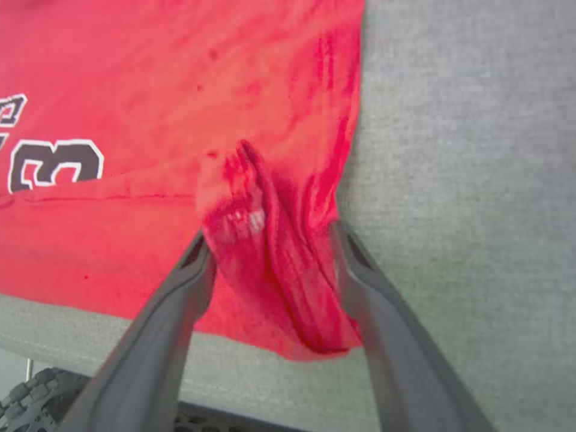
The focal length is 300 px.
Question: Depth estimate for the point at column 87, row 191, please. Use mm.
Answer: About 156 millimetres

Question: Say how far the point at column 540, row 27 is from the point at column 87, row 191. Use mm.
Answer: About 223 millimetres

Question: In three-dimensional space, how far apart are the point at column 449, row 182 and the point at column 402, row 92 in mm?
Answer: About 41 millimetres

